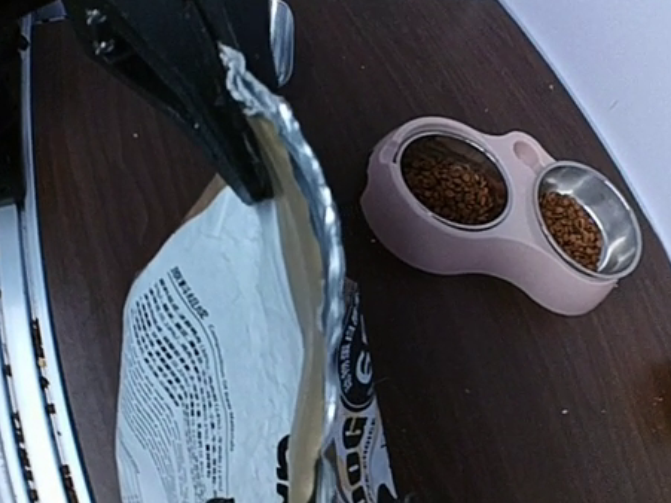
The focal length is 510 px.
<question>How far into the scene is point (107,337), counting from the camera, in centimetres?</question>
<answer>36.2 centimetres</answer>
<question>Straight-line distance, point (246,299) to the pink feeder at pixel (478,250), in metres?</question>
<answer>0.338 metres</answer>
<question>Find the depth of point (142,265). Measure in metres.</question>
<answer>0.396 metres</answer>
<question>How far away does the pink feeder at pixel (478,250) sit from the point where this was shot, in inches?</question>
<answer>17.7 inches</answer>
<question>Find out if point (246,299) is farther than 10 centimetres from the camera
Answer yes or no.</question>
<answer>Yes</answer>
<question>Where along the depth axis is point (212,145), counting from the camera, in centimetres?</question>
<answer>11.8 centimetres</answer>
